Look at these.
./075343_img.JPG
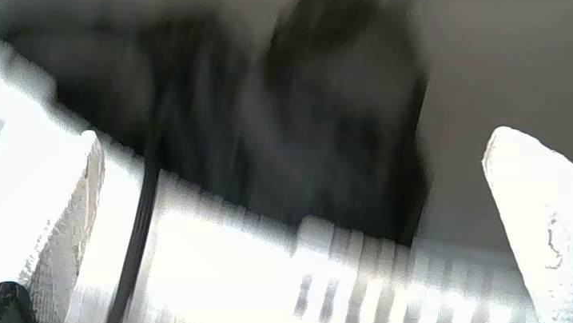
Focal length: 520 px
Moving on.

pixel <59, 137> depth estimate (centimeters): 19.1
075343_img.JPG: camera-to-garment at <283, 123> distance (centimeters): 26.3
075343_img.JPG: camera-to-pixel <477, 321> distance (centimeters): 17.7
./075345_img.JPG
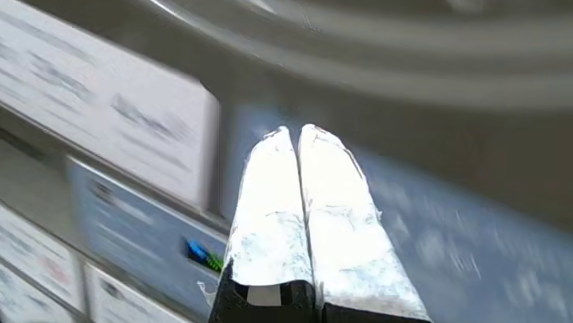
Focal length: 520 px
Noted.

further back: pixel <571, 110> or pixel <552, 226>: pixel <552, 226>
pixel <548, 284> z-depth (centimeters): 26.1
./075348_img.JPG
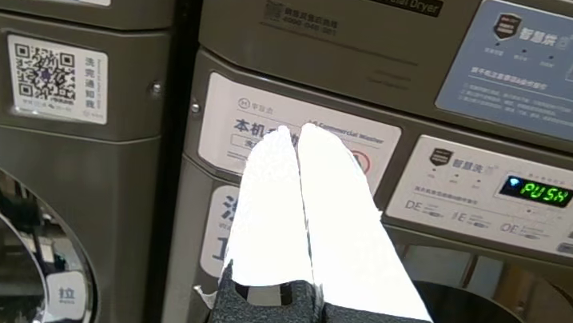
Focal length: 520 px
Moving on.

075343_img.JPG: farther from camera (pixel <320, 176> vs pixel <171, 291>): pixel <320, 176>
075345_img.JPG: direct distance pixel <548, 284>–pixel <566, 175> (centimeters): 6.8
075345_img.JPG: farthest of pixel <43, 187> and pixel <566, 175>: pixel <43, 187>
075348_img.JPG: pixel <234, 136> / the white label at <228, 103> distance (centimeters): 3.7
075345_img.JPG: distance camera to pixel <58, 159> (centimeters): 36.7
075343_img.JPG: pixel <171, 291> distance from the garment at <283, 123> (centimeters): 10.8
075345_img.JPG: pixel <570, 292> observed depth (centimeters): 26.0
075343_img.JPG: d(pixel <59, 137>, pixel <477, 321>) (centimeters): 16.2
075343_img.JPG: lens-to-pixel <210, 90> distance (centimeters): 25.9
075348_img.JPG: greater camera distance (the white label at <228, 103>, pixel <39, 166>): pixel <39, 166>
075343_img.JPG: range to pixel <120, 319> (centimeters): 19.7
